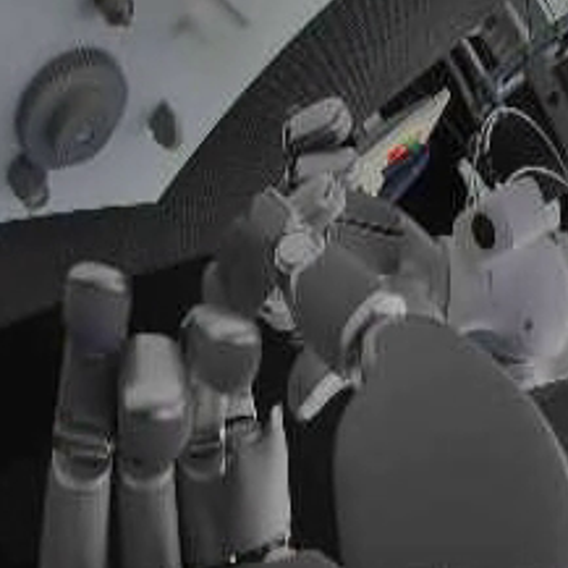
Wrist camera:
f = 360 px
What's the distance to the gear at (71, 111) from the camera position, in inches? Answer: 5.8 inches
What's the distance to point (294, 95) from the camera position, in inches? Answer: 14.1 inches
What's the distance to point (338, 32) from the camera position, in inches? Answer: 11.8 inches
What's the distance to point (61, 43) from the camera position, in inches? Answer: 5.1 inches
What's the distance to point (244, 98) from the camera position, in inches? Answer: 11.8 inches
What's the distance to point (40, 155) from the camera position, in inches? Answer: 6.1 inches
Depth reading at point (176, 166), in inches? Answer: 12.2 inches
For this image, determine the depth of point (134, 195). Use inches. Answer: 11.6 inches
